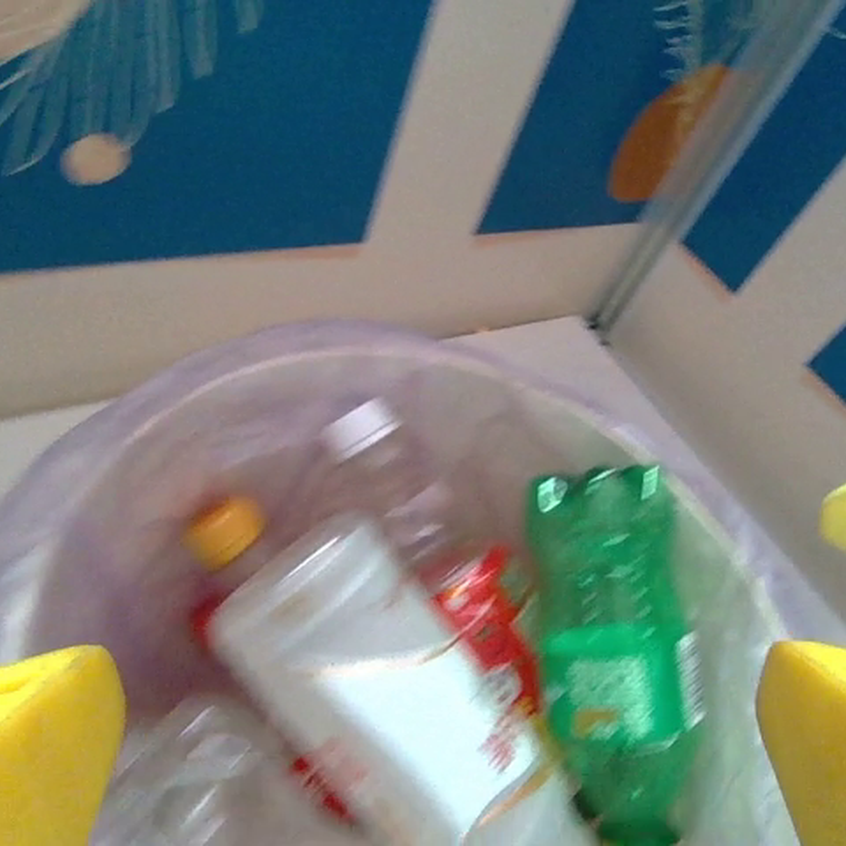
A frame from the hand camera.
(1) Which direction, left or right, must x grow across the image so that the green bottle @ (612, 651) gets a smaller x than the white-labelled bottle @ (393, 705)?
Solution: left
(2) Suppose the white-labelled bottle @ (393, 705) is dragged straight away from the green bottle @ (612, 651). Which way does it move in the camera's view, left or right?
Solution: left
